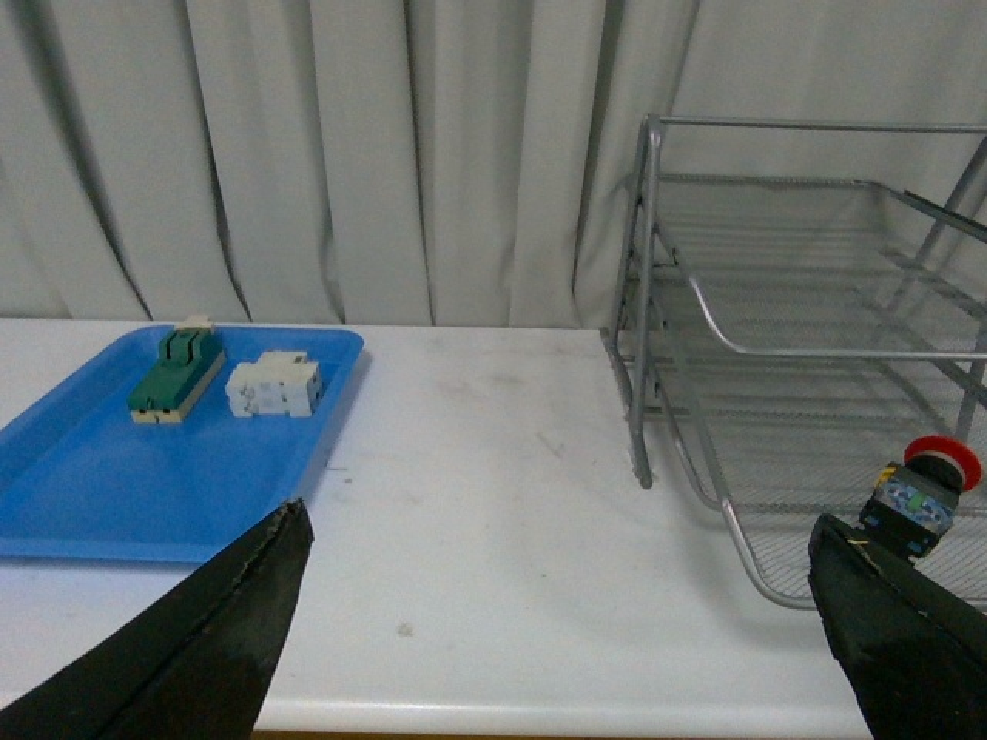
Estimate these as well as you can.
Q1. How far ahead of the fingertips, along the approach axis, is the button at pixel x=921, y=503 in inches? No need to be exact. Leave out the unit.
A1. 6

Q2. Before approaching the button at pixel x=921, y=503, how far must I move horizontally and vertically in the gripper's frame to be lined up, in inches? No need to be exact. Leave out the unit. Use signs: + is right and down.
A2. (8, 6)

